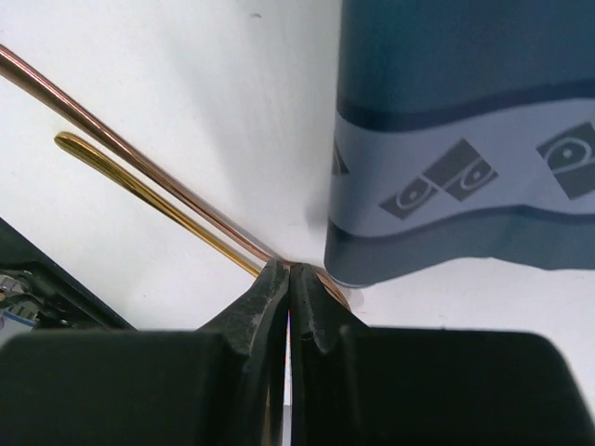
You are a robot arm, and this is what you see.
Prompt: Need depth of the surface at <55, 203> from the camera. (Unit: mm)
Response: 199 mm

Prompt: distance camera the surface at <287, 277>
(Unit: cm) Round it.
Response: 12 cm

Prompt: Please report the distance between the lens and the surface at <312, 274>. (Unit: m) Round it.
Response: 0.12 m

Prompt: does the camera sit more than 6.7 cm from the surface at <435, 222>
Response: yep

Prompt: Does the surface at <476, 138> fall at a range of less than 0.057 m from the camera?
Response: nope

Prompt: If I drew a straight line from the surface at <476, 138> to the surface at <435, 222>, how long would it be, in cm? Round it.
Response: 4 cm

